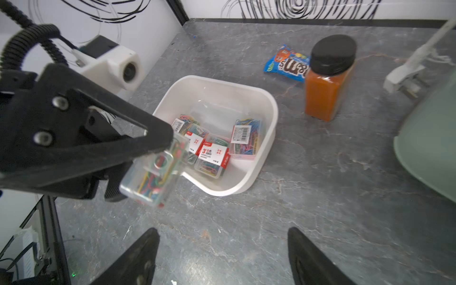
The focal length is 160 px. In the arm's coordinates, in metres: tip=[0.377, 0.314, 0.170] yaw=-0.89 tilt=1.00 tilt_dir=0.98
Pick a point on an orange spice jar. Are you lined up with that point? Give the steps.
Orange spice jar: pixel (334, 50)
Where the gripper would land, going straight down: (271, 230)
Gap right in the image: about 0.104 m
Gap up in the image: about 0.160 m
Image right, in the arm's axes = (cos(yaw), sin(yaw)) = (cos(-0.89), sin(-0.89)) = (0.629, -0.777)
Image up, in the arm's axes = (-sin(yaw), cos(yaw)) = (0.777, 0.629)
Move = gap right * image right + gap up * image up = 0.104 * (0.629, -0.777) + 0.160 * (0.777, 0.629) = (0.190, 0.020) m
Goal = tip + move = (0.377, 0.314) + (0.190, 0.020) = (0.567, 0.334) m
Distance to move = sqrt(0.190^2 + 0.020^2) = 0.191 m
Lined up (within 0.02 m)? 0.191 >= 0.02, so no
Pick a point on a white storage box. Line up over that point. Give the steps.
White storage box: pixel (193, 89)
Where the gripper would land, going straight down: (271, 230)
Gap right in the image: about -0.126 m
Gap up in the image: about 0.254 m
Image right, in the arm's axes = (cos(yaw), sin(yaw)) = (cos(-0.89), sin(-0.89)) = (0.629, -0.777)
Image up, in the arm's axes = (-sin(yaw), cos(yaw)) = (0.777, 0.629)
Move = gap right * image right + gap up * image up = -0.126 * (0.629, -0.777) + 0.254 * (0.777, 0.629) = (0.118, 0.258) m
Goal = tip + move = (0.377, 0.314) + (0.118, 0.258) = (0.495, 0.572) m
Distance to move = sqrt(0.118^2 + 0.258^2) = 0.284 m
Lined up to begin with (within 0.02 m)? 0.284 >= 0.02, so no
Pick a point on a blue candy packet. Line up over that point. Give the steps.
Blue candy packet: pixel (288, 63)
Where the gripper would land, going straight down: (271, 230)
Gap right in the image: about 0.067 m
Gap up in the image: about 0.254 m
Image right, in the arm's axes = (cos(yaw), sin(yaw)) = (cos(-0.89), sin(-0.89)) = (0.629, -0.777)
Image up, in the arm's axes = (-sin(yaw), cos(yaw)) = (0.777, 0.629)
Move = gap right * image right + gap up * image up = 0.067 * (0.629, -0.777) + 0.254 * (0.777, 0.629) = (0.240, 0.108) m
Goal = tip + move = (0.377, 0.314) + (0.240, 0.108) = (0.617, 0.422) m
Distance to move = sqrt(0.240^2 + 0.108^2) = 0.263 m
Lined up to begin with (within 0.02 m)? 0.263 >= 0.02, so no
